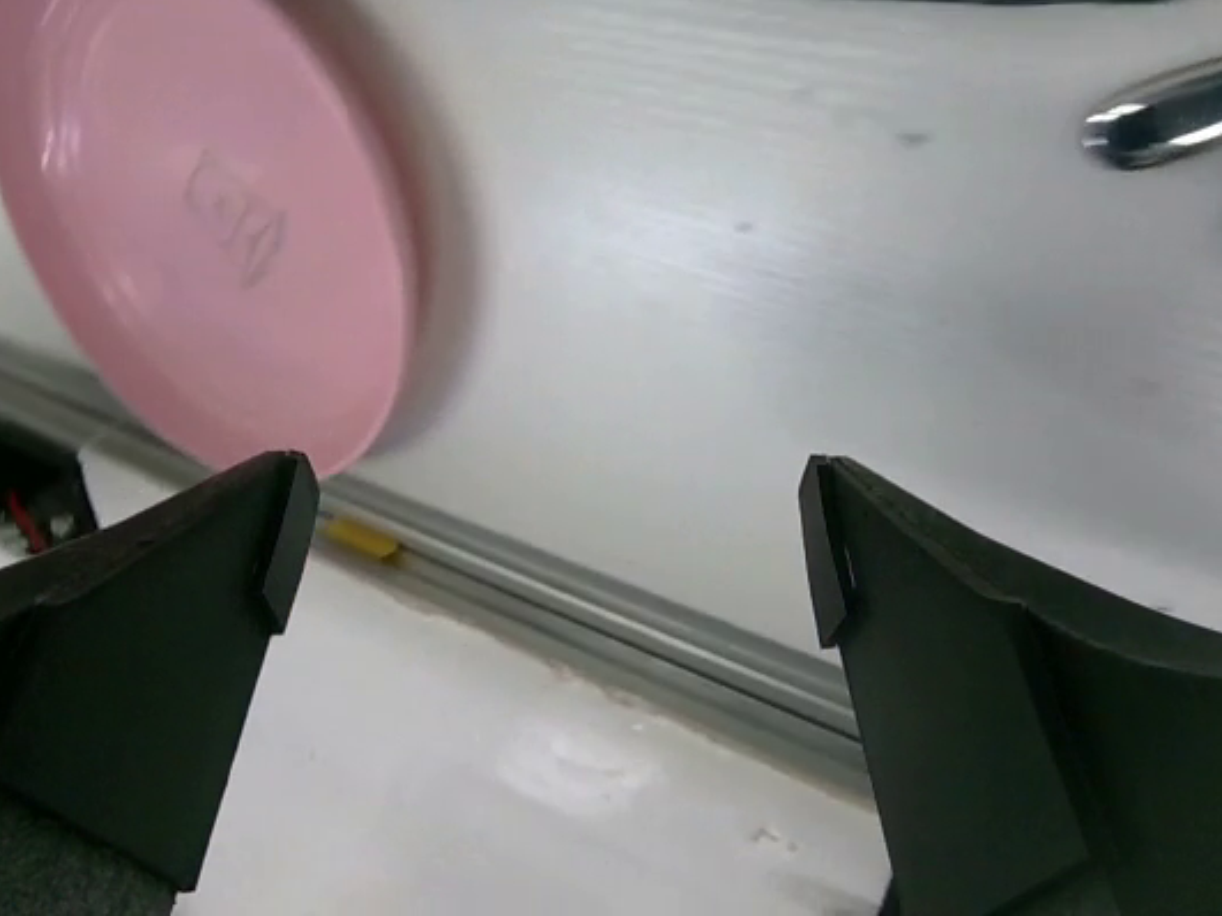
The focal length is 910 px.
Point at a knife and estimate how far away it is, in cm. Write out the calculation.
Location: (1190, 107)
Edge pixels: (1185, 67), (1211, 145)
Apparent size = sqrt((1211 - 1185)**2 + (145 - 67)**2) = 82 px
Real size ~ 1.6 cm
Distance = focal length * real size / apparent size = 910 * 1.6 / 82 = 17.8 cm
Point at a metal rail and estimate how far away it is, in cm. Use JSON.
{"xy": [592, 617], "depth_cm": 32.9}
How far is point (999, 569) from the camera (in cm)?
9.4
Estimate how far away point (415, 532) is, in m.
0.36
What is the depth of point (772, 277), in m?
0.24
